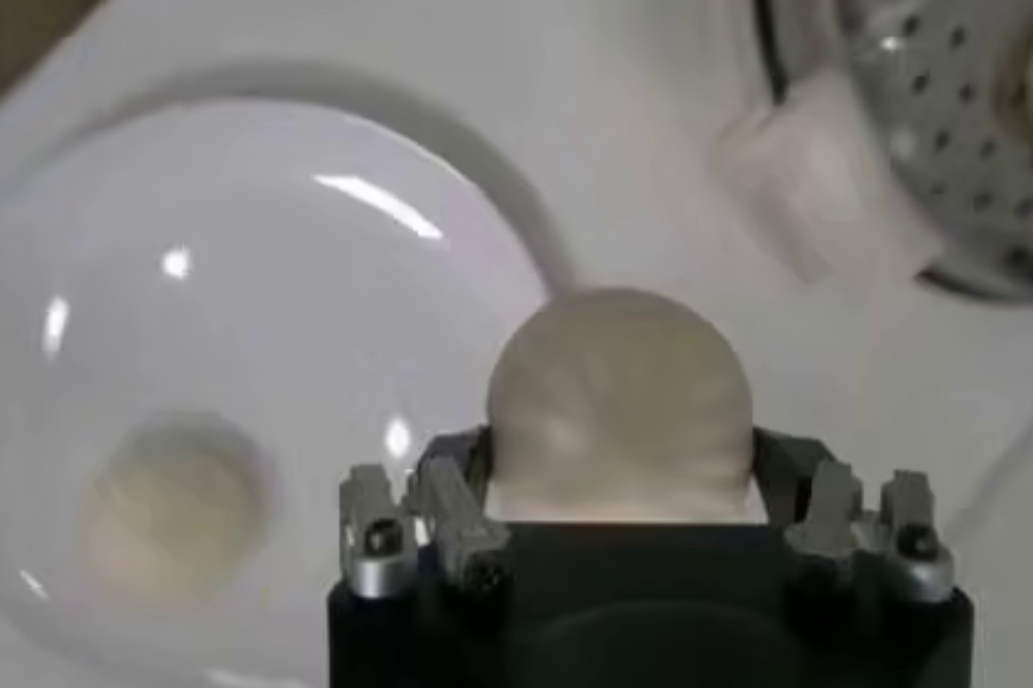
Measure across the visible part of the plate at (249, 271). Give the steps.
True span ≈ 32.4 cm
Opposite edges: (45, 641), (352, 115)
Apparent span = √((352 - 45)² + (641 - 115)²) = 609 px
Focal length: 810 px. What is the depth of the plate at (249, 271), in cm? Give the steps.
Distance = focal length × true span / apparent span = 810 × 32.4 / 609 = 43.1 cm
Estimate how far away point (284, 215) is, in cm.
42.7
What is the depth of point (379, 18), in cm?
43.4
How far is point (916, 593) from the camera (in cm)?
14.7
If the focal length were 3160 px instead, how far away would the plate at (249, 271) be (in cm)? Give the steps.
Distance = focal length × true span / apparent span = 3160 × 32.4 / 609 = 168.1 cm
